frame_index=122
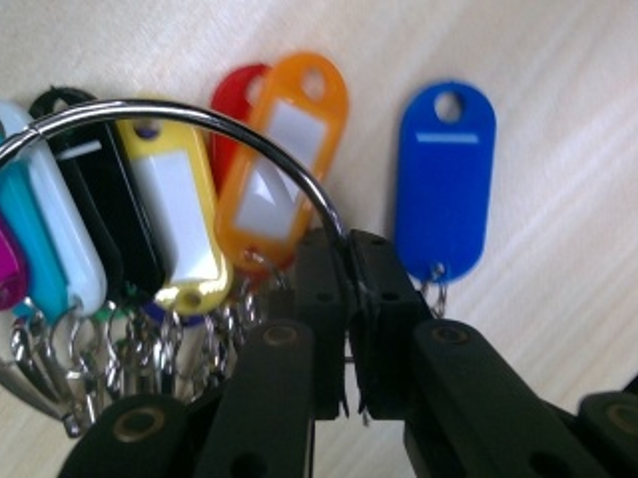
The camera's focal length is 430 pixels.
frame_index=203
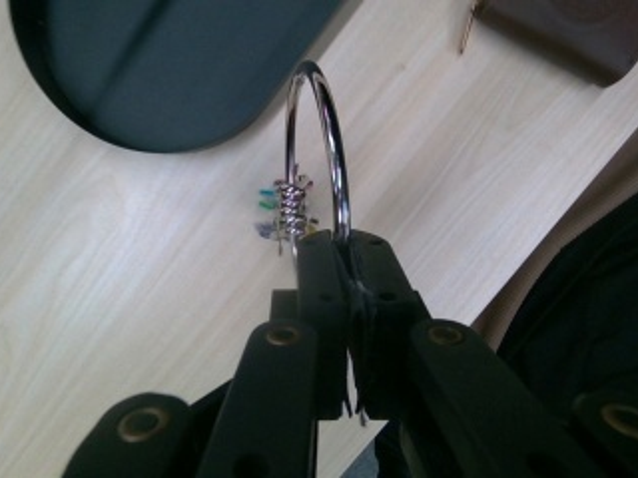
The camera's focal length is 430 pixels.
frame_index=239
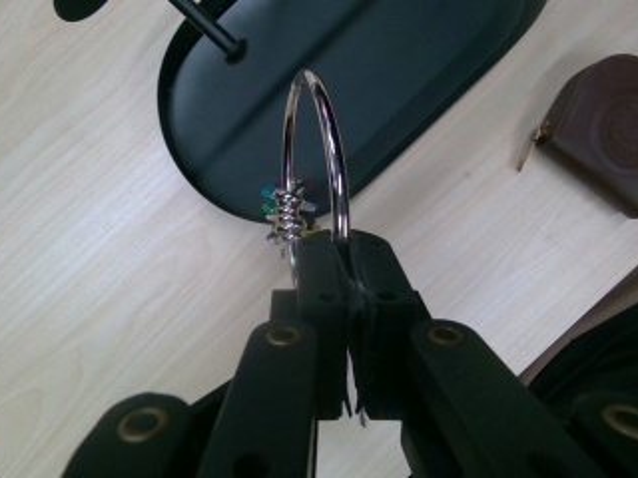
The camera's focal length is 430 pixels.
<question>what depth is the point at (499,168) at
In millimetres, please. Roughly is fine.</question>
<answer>326</answer>
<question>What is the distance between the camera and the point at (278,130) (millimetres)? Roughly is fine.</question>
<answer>299</answer>
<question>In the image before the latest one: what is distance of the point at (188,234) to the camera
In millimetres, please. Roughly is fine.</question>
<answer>277</answer>
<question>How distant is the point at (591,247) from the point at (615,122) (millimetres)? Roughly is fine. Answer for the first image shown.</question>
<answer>32</answer>
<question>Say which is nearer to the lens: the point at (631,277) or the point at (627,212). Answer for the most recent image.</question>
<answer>point at (627,212)</answer>
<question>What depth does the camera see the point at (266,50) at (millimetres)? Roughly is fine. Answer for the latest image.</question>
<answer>291</answer>
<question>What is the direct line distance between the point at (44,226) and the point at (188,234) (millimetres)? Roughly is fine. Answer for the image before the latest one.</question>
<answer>91</answer>
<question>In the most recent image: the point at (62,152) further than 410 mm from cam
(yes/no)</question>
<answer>No.</answer>
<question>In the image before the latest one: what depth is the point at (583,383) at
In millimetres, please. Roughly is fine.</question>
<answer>344</answer>
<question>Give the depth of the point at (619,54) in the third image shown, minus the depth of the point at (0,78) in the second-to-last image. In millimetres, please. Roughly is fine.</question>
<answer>53</answer>
